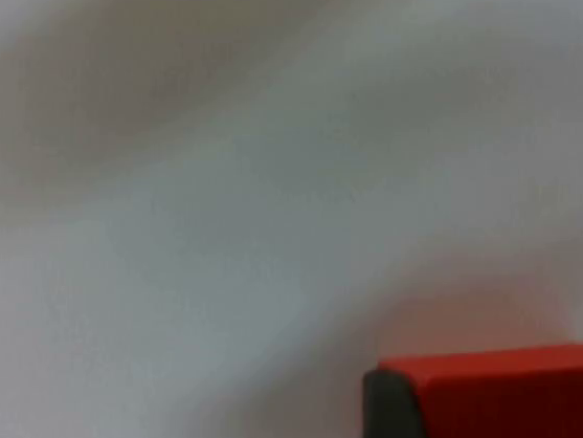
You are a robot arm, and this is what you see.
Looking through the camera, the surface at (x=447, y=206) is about 14.7 cm away.
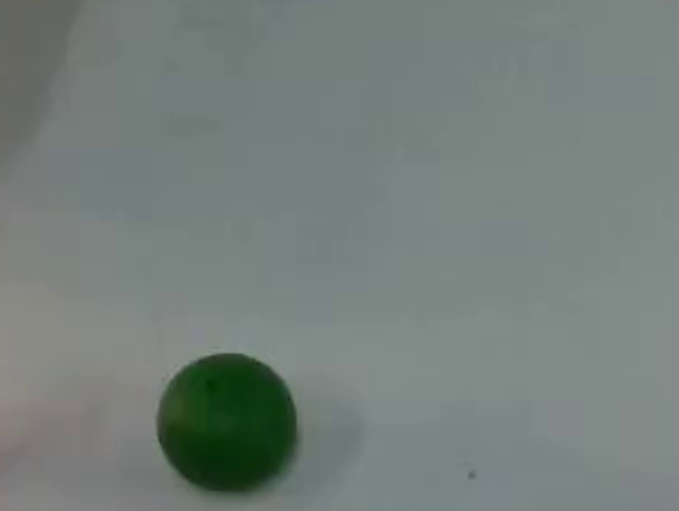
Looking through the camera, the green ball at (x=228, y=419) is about 42.0 cm away.
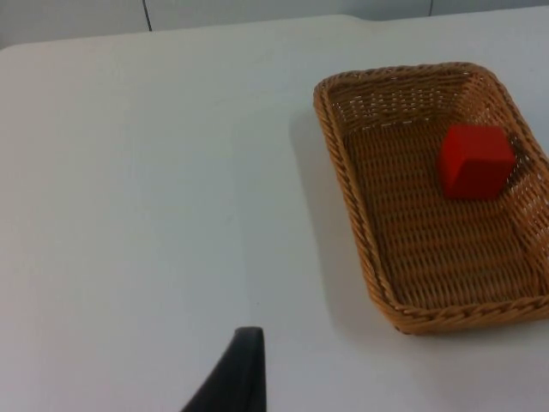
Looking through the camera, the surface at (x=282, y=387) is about 40.7 cm away.
